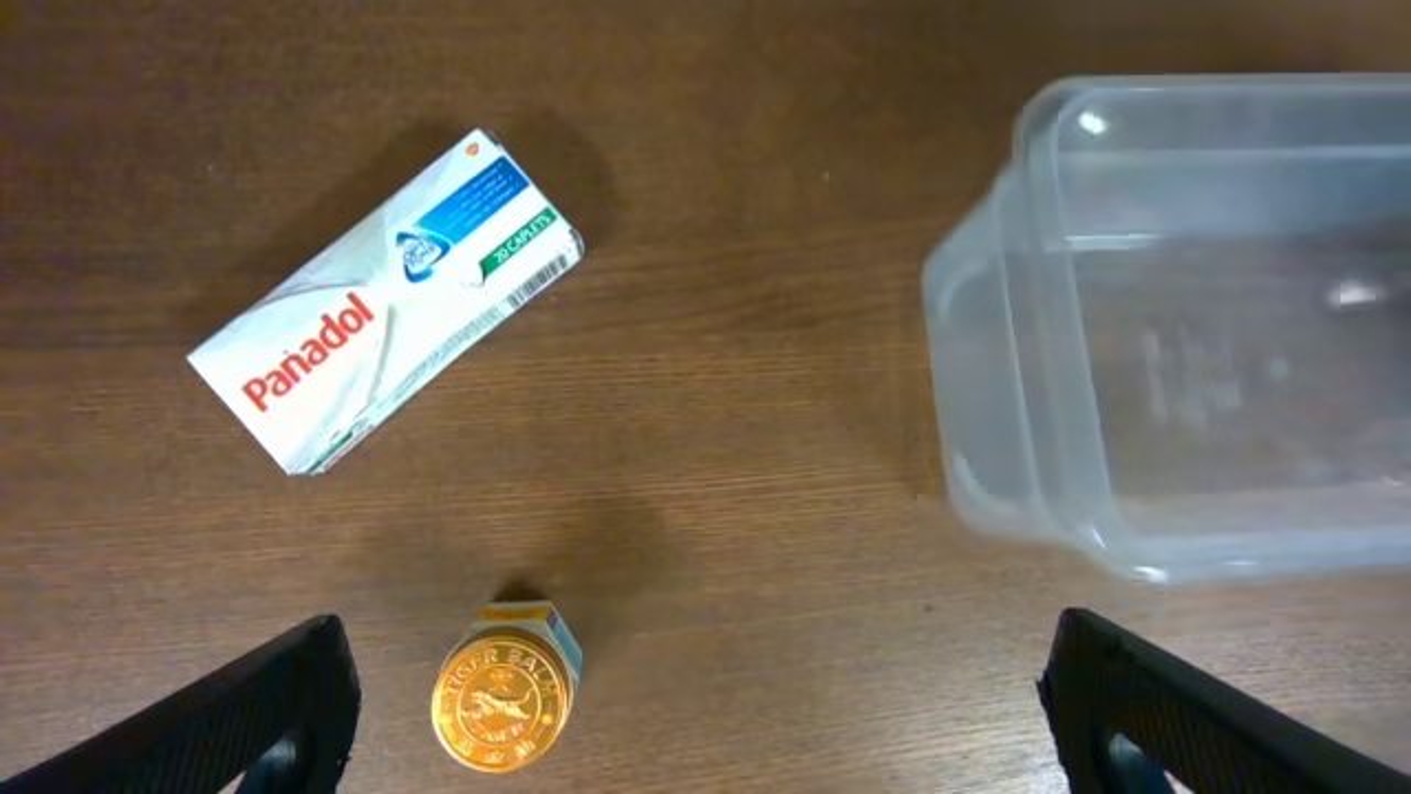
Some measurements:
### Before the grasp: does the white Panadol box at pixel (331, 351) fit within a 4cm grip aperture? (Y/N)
N

